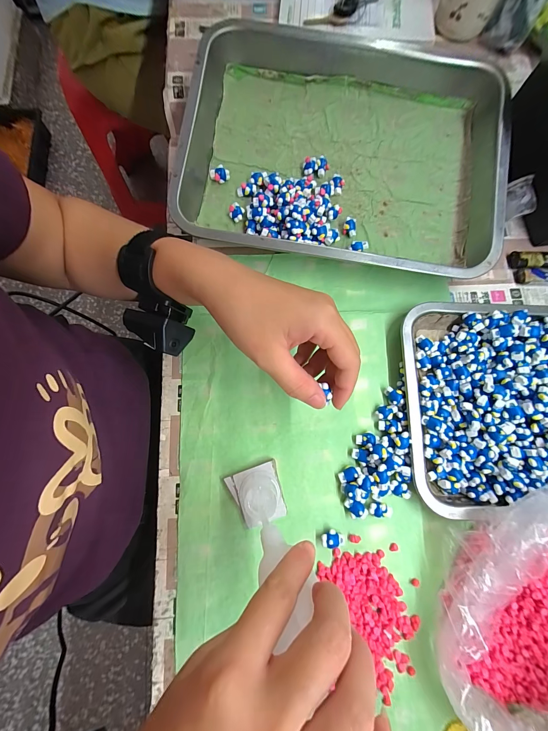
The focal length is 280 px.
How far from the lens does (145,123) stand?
2.473 ft

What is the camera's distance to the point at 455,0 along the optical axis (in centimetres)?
33.0

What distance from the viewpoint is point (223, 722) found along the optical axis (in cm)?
11.0

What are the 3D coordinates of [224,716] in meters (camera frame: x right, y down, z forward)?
(-0.019, 0.138, 0.111)

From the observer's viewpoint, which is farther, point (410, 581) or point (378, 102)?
point (378, 102)

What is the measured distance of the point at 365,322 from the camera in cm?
31.0

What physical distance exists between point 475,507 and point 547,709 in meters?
0.15

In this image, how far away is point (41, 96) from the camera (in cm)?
156.1

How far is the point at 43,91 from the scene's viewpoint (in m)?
1.55

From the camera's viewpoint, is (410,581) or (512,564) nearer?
(512,564)

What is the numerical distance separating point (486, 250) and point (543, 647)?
35.5 cm

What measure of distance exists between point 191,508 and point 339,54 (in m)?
0.54

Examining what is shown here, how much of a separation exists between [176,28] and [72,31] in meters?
0.42

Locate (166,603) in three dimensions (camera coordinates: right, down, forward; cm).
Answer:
(-9.5, 21.1, 24.9)

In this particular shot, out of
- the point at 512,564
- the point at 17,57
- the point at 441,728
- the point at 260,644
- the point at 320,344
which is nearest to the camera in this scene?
the point at 260,644

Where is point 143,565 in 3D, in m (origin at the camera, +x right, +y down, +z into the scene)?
(-0.156, 0.239, 0.338)

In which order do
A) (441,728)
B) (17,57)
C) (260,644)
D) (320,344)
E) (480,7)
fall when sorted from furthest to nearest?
(17,57) > (480,7) > (441,728) > (320,344) > (260,644)

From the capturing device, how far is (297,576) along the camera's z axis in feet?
0.52

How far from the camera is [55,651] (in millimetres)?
807

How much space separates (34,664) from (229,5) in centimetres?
156.2

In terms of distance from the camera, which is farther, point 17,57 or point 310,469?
point 17,57

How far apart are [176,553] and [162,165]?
1889 mm

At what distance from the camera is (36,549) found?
6.02 inches
